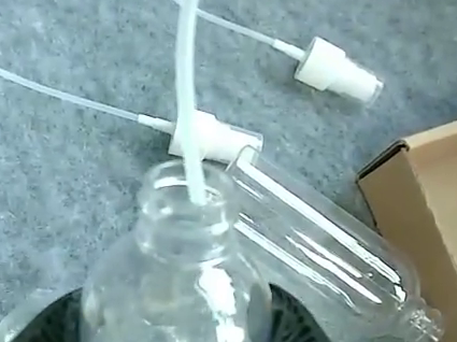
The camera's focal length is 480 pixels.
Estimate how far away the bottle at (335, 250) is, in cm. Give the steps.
Real size ≈ 4.1 cm
Edges: (305, 293), (357, 220)
Apparent size = √((357 − 305)² + (293 − 220)²) = 90 px
Distance from the camera = focal length × real size / apparent size = 480 × 4.1 / 90 = 21.9 cm
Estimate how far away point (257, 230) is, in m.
0.226
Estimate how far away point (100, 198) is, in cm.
21.9
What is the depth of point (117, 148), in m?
0.228
